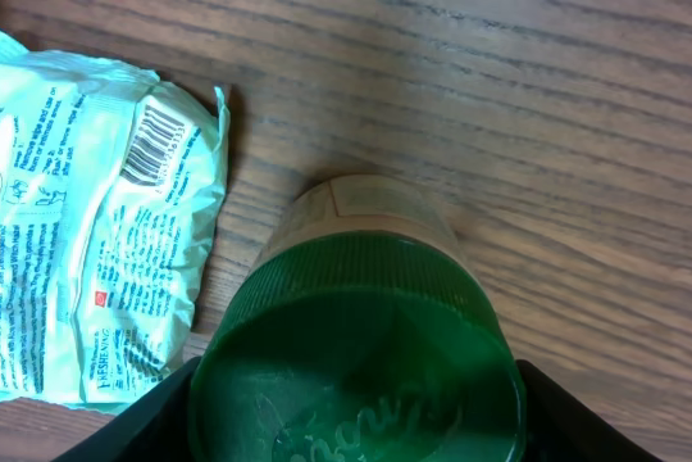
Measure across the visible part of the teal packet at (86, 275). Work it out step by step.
True span ≈ 11.4 cm
Edges: (79, 405), (98, 59)
Span in the image = √((98 - 79)² + (405 - 59)²) = 347 px
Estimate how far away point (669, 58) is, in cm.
13.5
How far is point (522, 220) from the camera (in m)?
0.153
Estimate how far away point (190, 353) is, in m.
0.172
